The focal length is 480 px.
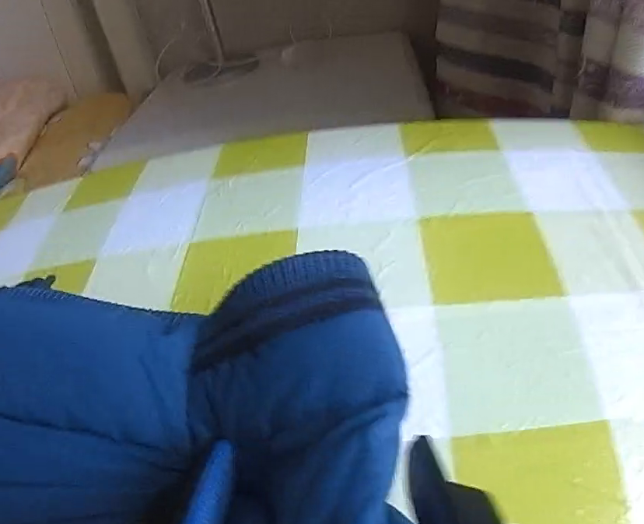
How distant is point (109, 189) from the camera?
30.2 centimetres

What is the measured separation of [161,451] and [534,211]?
8.03 inches

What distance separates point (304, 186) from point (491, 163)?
0.356ft

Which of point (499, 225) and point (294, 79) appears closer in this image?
point (499, 225)

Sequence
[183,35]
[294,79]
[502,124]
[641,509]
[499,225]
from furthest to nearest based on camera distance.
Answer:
[183,35] → [294,79] → [502,124] → [499,225] → [641,509]

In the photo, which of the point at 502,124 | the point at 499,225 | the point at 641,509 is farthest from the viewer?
the point at 502,124

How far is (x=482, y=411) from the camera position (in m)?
0.159

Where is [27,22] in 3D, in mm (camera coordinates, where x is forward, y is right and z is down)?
(832, -643, -561)

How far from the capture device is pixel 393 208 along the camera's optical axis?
0.244 m

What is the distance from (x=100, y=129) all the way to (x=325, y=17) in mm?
492

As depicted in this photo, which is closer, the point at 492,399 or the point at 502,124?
the point at 492,399

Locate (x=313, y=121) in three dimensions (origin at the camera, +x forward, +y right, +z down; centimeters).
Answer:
(65.0, -1.1, -19.6)

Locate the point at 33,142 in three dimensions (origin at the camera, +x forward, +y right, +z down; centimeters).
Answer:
(84.0, -58.2, -26.4)

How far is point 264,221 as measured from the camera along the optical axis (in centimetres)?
25.0

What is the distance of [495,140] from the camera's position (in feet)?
0.925

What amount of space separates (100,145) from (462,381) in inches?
30.77

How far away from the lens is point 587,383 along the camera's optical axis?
6.27 inches

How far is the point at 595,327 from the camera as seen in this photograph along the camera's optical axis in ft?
0.577

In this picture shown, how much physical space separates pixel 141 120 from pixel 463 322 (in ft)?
2.487

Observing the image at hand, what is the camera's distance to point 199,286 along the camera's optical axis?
0.730 feet

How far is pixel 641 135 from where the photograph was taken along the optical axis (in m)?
0.278

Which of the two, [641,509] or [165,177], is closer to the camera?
[641,509]

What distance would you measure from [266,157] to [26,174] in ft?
2.357
